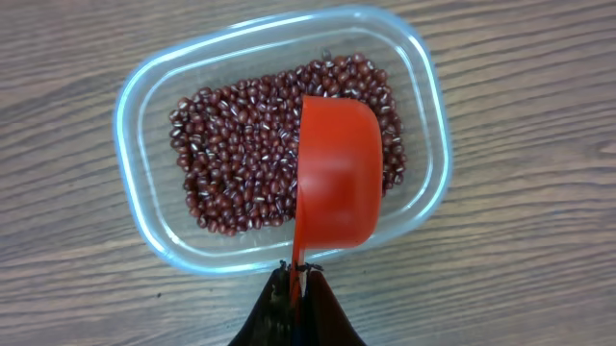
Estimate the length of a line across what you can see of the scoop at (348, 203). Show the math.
Physical size ~ 2.9 cm
Endpoints: (297, 200), (380, 205)
Size in pixels = sqrt((380 - 297)**2 + (205 - 200)**2) = 83 px
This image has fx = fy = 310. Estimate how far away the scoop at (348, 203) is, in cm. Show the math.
Depth = focal length * physical size / size in pixels = 310 * 2.9 / 83 = 10.8 cm
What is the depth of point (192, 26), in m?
0.220
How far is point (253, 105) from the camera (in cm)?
19.1
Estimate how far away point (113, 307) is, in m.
0.226
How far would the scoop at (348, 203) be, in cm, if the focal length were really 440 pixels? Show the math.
Depth = focal length * physical size / size in pixels = 440 * 2.9 / 83 = 15.4 cm
